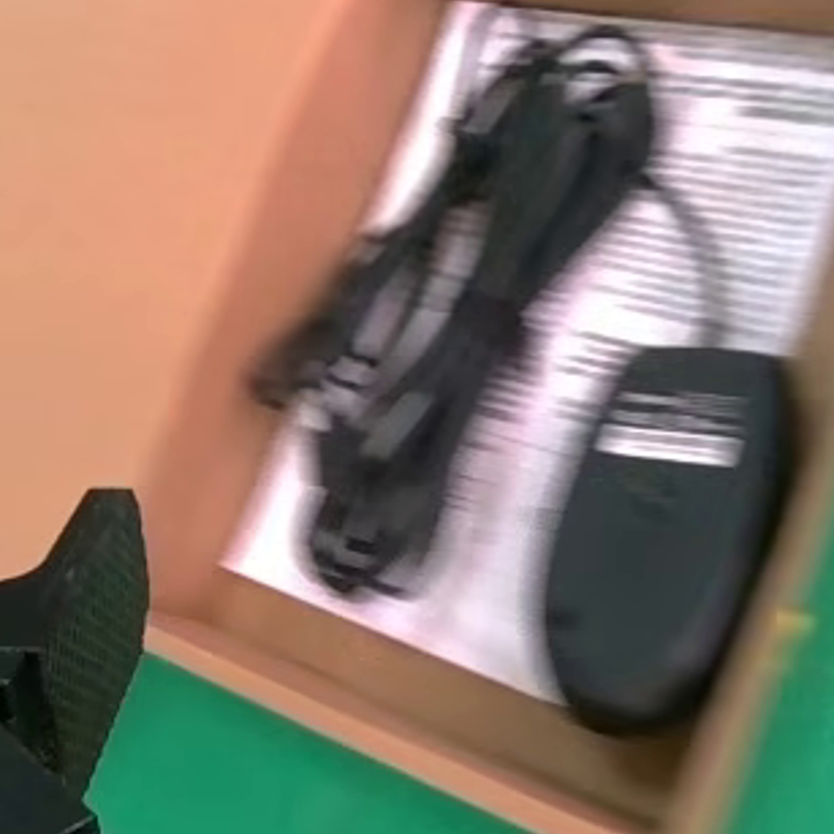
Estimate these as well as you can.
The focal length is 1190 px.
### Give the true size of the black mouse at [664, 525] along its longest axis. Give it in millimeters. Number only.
99

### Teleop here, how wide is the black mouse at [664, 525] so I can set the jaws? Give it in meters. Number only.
0.052

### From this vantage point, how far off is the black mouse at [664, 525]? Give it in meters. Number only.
0.291

